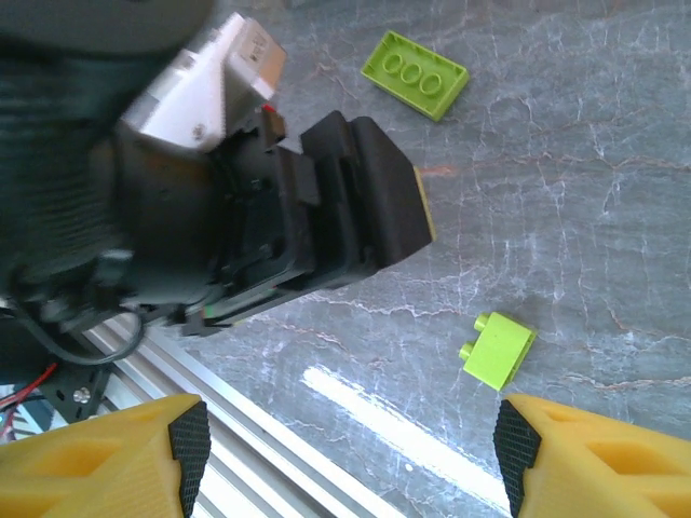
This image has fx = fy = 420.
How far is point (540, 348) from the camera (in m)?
0.212
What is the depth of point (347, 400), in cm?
26.0
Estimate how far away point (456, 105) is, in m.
0.252
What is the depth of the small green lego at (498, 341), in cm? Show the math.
Physical span ≈ 3.0 cm
Endpoints: (479, 378), (510, 320)
Apparent span = √((510 − 479)² + (378 − 320)²) = 66 px
Depth = focal length × physical span ÷ apparent span = 420 × 3.0 ÷ 66 = 19.1 cm
